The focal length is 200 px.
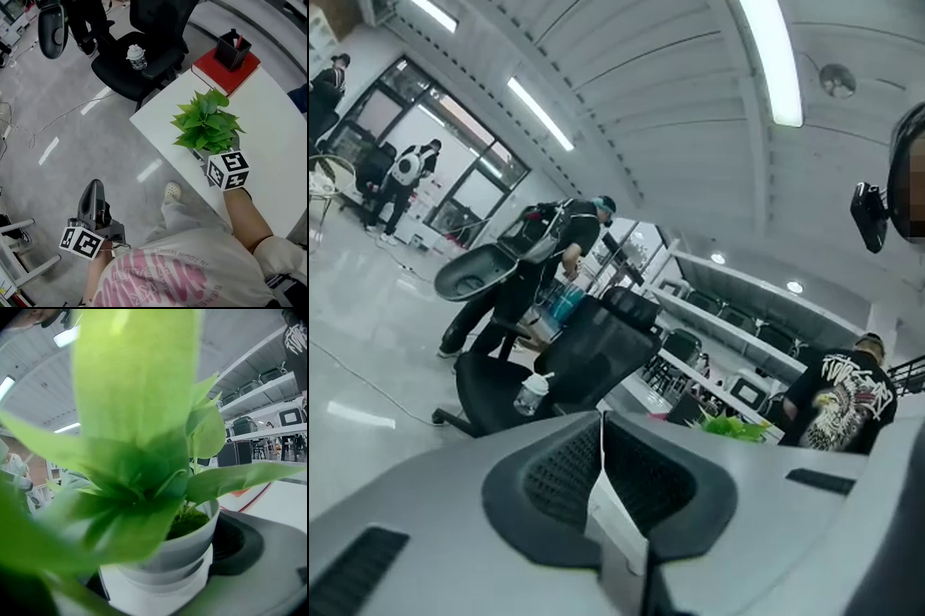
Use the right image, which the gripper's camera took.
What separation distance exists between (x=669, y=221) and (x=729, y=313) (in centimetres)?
210.1

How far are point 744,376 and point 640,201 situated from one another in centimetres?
318.1

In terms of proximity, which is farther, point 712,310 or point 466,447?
point 712,310

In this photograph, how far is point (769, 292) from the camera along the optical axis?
4.934ft

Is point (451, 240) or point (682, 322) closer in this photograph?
point (682, 322)

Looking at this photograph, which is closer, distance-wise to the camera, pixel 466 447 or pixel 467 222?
pixel 466 447

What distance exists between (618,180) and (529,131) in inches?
87.35

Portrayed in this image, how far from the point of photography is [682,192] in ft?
8.79

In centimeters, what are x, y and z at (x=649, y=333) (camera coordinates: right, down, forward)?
(17.3, 13.0, 105.7)

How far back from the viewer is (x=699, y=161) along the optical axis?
6.663 ft

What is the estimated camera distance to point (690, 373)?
1505 mm

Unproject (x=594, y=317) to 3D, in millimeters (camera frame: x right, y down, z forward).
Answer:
(-130, 51, 1189)

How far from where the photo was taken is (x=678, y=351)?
176.5 centimetres

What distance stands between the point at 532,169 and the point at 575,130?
6.171 feet

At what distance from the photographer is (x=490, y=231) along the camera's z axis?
12.139ft

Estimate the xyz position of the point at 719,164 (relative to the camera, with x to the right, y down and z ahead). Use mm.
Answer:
(1146, -1565, 1899)

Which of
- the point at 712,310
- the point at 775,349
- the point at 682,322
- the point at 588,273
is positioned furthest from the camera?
the point at 588,273

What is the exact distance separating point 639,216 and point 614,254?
295.7cm

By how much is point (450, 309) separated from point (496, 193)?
298.7cm

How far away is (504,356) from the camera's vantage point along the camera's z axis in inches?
39.97

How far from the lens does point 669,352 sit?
1803mm

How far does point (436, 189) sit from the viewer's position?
2.59 m

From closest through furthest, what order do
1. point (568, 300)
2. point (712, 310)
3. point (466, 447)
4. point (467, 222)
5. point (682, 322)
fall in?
1. point (466, 447)
2. point (712, 310)
3. point (682, 322)
4. point (467, 222)
5. point (568, 300)
